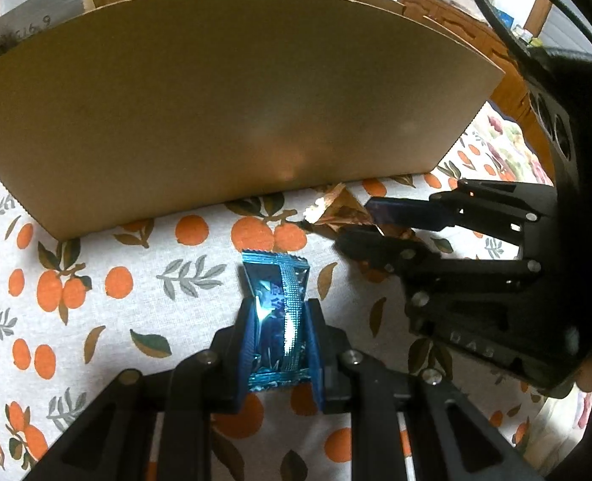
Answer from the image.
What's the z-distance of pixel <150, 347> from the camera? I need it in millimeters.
109 mm

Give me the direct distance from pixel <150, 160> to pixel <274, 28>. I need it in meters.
0.076 m

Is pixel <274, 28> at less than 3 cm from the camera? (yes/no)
no

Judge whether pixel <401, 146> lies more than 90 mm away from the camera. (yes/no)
yes

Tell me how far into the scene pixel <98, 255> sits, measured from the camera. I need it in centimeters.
12.2 cm

